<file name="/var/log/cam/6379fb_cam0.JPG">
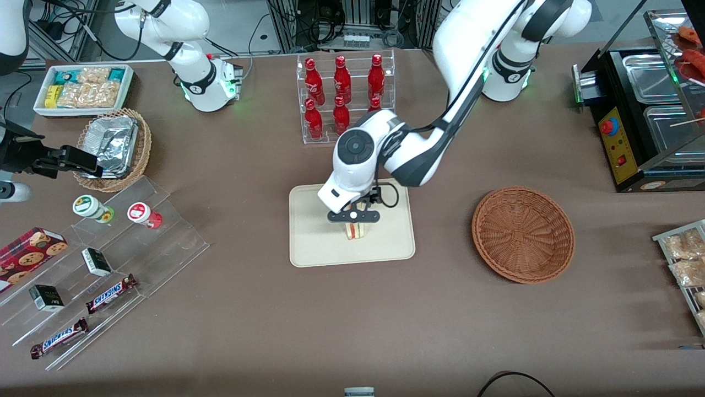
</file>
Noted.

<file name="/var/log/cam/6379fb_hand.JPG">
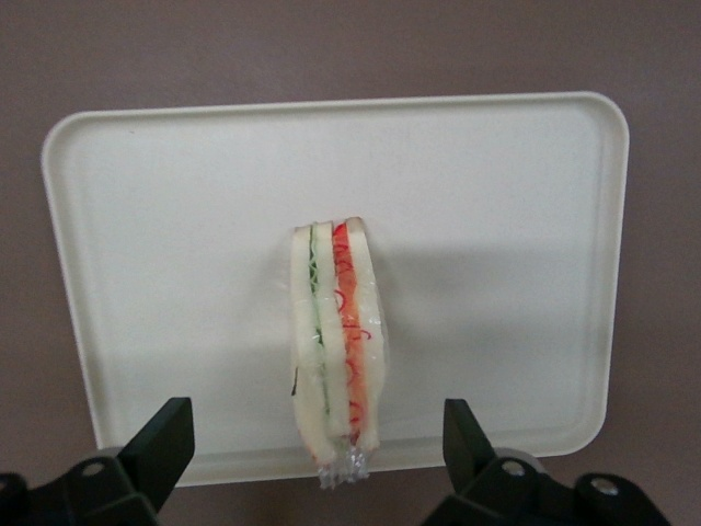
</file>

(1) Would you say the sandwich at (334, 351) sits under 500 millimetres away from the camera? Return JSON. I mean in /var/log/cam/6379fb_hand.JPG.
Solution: {"estimate": true}
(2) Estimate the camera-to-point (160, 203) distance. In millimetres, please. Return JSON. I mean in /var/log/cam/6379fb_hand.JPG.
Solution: {"estimate_mm": 278}
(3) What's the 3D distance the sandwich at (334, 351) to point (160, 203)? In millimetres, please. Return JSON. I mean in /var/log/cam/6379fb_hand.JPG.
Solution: {"estimate_mm": 154}
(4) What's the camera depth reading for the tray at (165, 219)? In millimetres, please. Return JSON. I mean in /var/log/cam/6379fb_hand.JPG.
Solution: {"estimate_mm": 280}
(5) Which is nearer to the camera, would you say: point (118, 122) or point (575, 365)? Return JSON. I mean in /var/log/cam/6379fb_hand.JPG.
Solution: {"estimate": "point (118, 122)"}
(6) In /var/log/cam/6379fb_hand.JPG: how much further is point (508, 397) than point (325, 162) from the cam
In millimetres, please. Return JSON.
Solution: {"estimate_mm": 42}
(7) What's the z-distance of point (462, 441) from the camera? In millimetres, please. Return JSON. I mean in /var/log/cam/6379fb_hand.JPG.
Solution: {"estimate_mm": 120}
